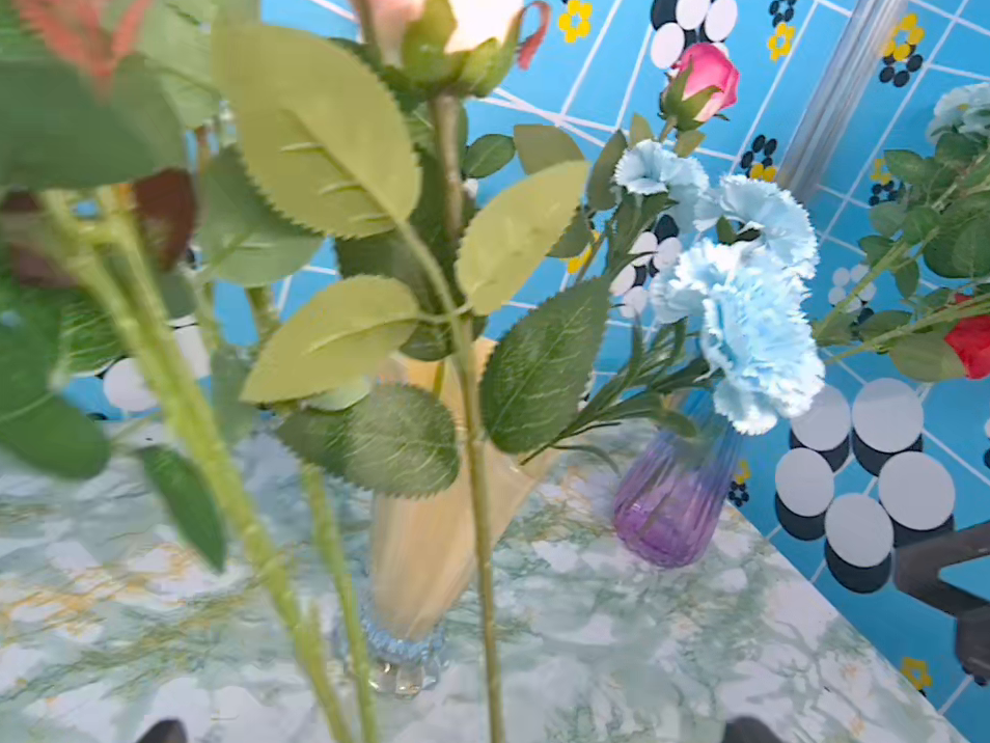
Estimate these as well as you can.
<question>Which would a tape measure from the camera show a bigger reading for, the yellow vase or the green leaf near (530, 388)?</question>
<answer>the yellow vase</answer>
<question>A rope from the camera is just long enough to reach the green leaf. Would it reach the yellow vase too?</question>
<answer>no</answer>
